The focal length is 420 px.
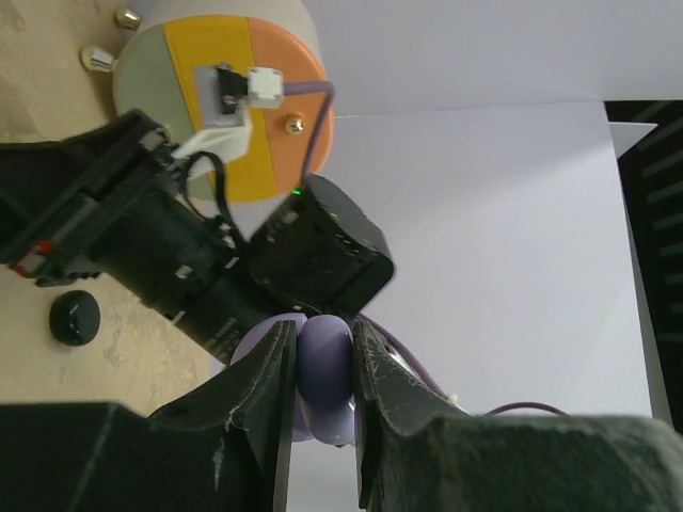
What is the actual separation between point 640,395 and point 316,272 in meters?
0.98

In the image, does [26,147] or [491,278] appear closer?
[26,147]

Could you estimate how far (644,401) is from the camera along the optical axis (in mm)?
882

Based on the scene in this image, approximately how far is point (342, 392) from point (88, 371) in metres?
0.36

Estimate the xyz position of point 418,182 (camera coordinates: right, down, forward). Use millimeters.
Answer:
(158, -168, 911)

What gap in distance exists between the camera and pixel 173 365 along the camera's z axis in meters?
0.60

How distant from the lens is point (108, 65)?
0.43m

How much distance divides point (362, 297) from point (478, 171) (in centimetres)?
78.1

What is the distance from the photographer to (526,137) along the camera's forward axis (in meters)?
0.94

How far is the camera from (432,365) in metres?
0.86

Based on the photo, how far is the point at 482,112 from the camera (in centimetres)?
94.6

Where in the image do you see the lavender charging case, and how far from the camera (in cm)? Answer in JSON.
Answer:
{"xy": [327, 377], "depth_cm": 13.4}

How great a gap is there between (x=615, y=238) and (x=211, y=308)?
0.97m

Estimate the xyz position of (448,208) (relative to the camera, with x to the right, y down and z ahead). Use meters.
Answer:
(0.223, -0.112, 0.909)

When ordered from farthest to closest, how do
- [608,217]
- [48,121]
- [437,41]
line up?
[608,217] → [437,41] → [48,121]

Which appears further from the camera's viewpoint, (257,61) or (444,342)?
(444,342)

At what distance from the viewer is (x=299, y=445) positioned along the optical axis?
0.78m

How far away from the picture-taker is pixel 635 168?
93.25 inches
